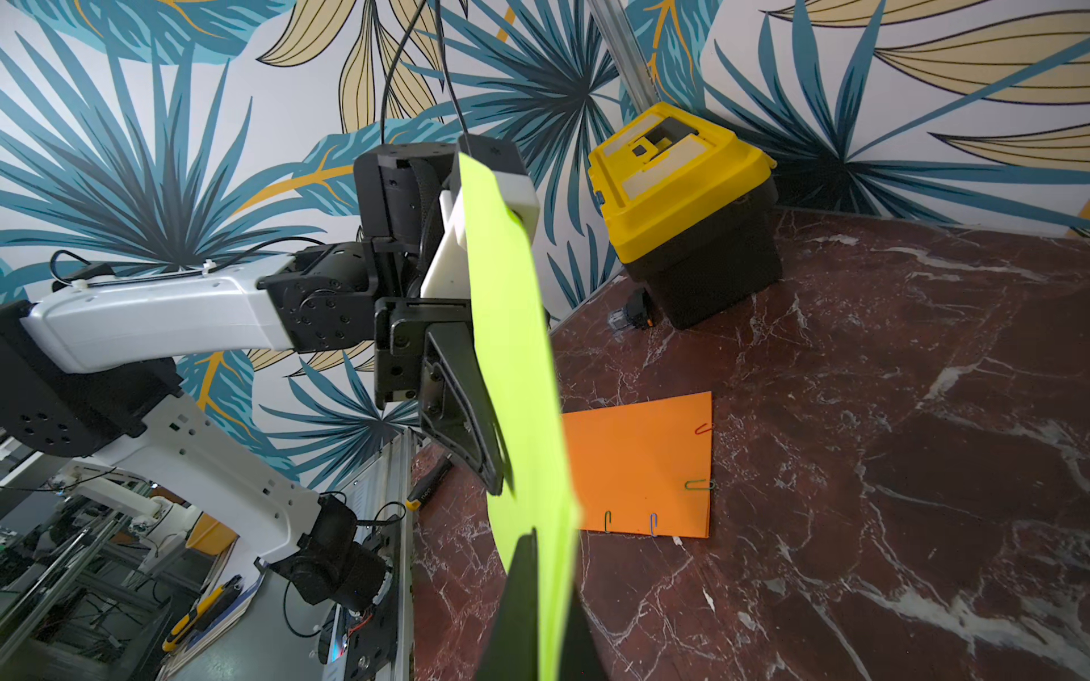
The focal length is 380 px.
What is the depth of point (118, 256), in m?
0.571
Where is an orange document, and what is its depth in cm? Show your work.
Location: (637, 448)
Opposite edges: (637, 404), (653, 534)
Span in the image = sqrt((653 - 637)**2 + (534 - 404)**2) = 131 px
Physical span ~ 14.4 cm
Depth = focal length * physical span / span in the image = 380 * 14.4 / 131 = 41.8 cm
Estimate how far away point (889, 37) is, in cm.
35.6
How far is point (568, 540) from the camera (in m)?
0.074
